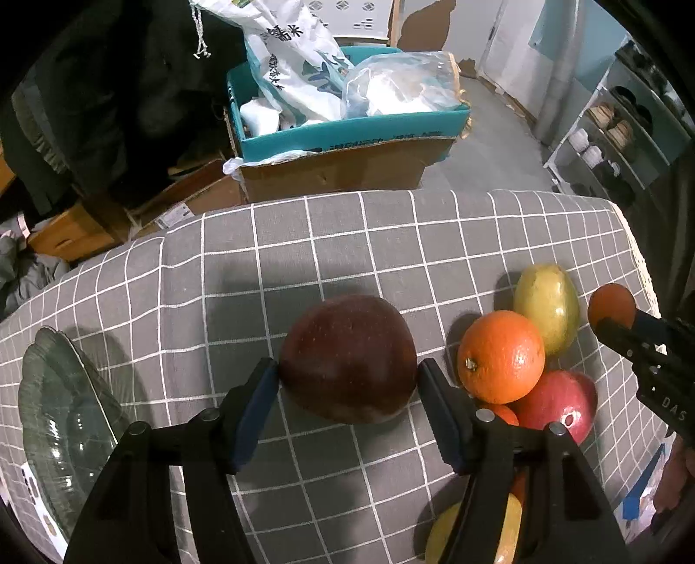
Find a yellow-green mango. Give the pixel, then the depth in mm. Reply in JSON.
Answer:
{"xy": [548, 303], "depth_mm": 144}

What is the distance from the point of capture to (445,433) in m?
0.077

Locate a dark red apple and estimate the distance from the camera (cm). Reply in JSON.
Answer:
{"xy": [347, 357], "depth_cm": 9.1}

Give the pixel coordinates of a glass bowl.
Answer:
(57, 425)

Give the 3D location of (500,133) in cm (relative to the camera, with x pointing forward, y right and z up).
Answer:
(90.1, 70.3, 72.6)

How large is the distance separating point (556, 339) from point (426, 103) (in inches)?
14.72

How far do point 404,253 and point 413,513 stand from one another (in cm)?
19.6

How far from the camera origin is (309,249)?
187mm

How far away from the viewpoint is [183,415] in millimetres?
132

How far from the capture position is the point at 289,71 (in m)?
0.270

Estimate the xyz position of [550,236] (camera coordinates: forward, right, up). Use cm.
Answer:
(21.8, 21.8, 6.0)

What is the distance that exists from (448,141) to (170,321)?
17.54 inches

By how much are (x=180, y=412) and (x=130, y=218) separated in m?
0.759

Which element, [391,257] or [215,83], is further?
[215,83]

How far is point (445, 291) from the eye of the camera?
19.6 centimetres

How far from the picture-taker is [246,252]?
178 mm

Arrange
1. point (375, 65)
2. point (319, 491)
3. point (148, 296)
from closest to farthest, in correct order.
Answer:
point (319, 491) < point (148, 296) < point (375, 65)

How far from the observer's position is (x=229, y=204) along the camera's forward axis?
51.1cm

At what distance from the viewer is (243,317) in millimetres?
164

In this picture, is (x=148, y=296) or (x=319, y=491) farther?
(x=148, y=296)

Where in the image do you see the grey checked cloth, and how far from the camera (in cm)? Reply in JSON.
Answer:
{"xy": [347, 242], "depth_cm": 19.1}

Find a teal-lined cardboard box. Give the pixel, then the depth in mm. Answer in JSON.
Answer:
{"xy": [347, 143], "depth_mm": 314}
